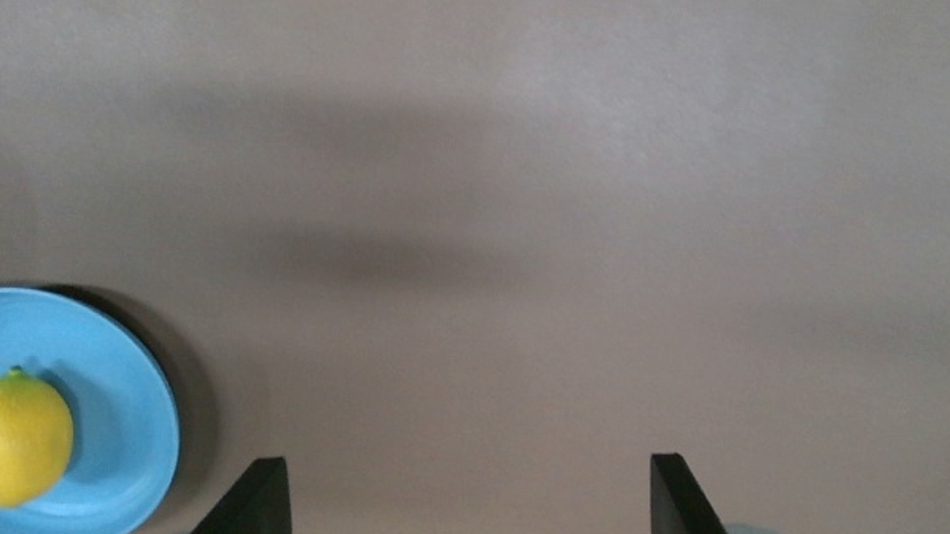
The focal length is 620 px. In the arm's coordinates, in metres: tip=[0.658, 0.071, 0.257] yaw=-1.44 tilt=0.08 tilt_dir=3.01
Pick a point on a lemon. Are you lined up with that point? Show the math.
Lemon: pixel (37, 428)
Going straight down, the gripper lands at: (500, 252)
Gap right in the image ≈ -0.302 m
Gap up in the image ≈ -0.103 m
Image right, in the arm's axes = (cos(yaw), sin(yaw)) = (cos(-1.44), sin(-1.44)) = (0.130, -0.991)
Image up, in the arm's axes = (-sin(yaw), cos(yaw)) = (0.991, 0.130)
Move = gap right × image right + gap up × image up = -0.302 × (0.130, -0.991) + (-0.103) × (0.991, 0.130) = (-0.141, 0.286) m
Target = tip + move = (0.658, 0.071) + (-0.141, 0.286) = (0.517, 0.357) m
Length of the move = √((-0.141)² + 0.286²) = 0.319 m
Lined up (within 0.02 m)? 0.319 ≥ 0.02, so no
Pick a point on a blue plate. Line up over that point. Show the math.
Blue plate: pixel (115, 388)
Going straight down, the gripper lands at: (500, 252)
Gap right in the image ≈ -0.273 m
Gap up in the image ≈ -0.093 m
Image right, in the arm's axes = (cos(yaw), sin(yaw)) = (cos(-1.44), sin(-1.44)) = (0.130, -0.991)
Image up, in the arm's axes = (-sin(yaw), cos(yaw)) = (0.991, 0.130)
Move = gap right × image right + gap up × image up = -0.273 × (0.130, -0.991) + (-0.093) × (0.991, 0.130) = (-0.128, 0.258) m
Target = tip + move = (0.658, 0.071) + (-0.128, 0.258) = (0.530, 0.329) m
Length of the move = √((-0.128)² + 0.258²) = 0.288 m
Already lined up (within 0.02 m)? 0.288 ≥ 0.02, so no
